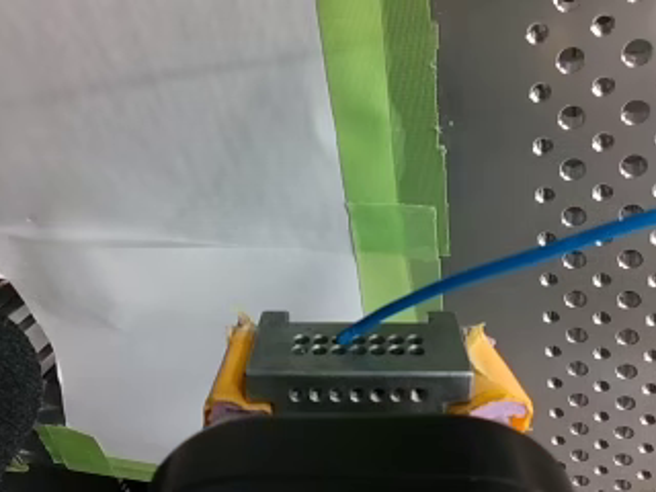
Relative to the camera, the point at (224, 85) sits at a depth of 260mm.
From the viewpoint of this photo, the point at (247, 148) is 274mm away.
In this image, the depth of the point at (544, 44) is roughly 205mm.
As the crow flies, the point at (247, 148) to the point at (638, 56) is 157mm.
